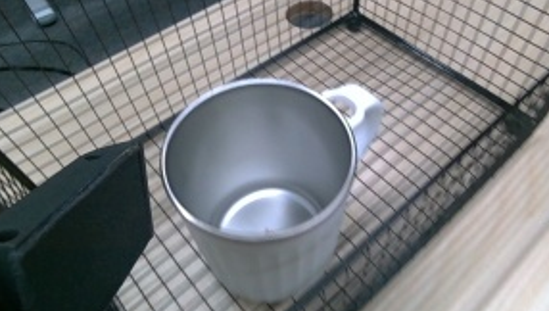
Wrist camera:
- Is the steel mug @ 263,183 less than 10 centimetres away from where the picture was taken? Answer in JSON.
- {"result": false}
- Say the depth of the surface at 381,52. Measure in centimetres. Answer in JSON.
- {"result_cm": 38.6}
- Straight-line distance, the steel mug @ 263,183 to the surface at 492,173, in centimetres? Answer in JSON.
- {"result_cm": 16.8}
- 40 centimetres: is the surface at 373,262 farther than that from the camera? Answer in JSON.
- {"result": false}
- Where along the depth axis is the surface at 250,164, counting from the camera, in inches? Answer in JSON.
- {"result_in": 10.5}
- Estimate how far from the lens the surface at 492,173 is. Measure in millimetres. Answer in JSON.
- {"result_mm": 295}
